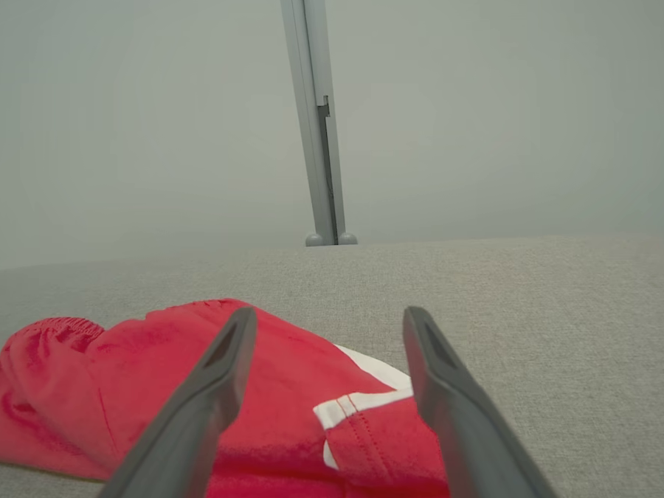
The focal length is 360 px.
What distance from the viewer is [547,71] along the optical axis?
61.0cm

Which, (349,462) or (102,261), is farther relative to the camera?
(102,261)

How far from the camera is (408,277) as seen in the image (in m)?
0.359

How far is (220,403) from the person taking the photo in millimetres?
76

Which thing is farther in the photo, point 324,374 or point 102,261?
point 102,261

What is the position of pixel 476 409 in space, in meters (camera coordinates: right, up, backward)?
(0.029, -0.032, -0.071)

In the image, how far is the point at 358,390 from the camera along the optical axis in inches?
7.02

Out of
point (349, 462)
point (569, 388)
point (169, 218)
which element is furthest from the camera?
point (169, 218)

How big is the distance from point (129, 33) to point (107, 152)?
0.238 meters

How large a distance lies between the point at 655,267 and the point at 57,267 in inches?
28.26

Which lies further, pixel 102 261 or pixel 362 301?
pixel 102 261

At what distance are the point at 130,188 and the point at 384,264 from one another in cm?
66.3

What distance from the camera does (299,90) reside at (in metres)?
0.680

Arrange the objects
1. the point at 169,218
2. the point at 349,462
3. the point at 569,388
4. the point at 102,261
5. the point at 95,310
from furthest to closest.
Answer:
1. the point at 169,218
2. the point at 102,261
3. the point at 95,310
4. the point at 569,388
5. the point at 349,462

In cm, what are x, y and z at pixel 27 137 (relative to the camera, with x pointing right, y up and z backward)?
(-65.6, 24.1, -77.4)

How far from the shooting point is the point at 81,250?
89.2cm

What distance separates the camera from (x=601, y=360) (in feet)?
0.786

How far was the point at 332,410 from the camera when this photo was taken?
150mm

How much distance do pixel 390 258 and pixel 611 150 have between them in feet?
1.695

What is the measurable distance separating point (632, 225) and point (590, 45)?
0.332m

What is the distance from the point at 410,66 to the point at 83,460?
67.0cm

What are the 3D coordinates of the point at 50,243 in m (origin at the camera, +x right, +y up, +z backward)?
(-0.713, 0.016, -0.895)

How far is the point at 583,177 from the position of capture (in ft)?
2.207
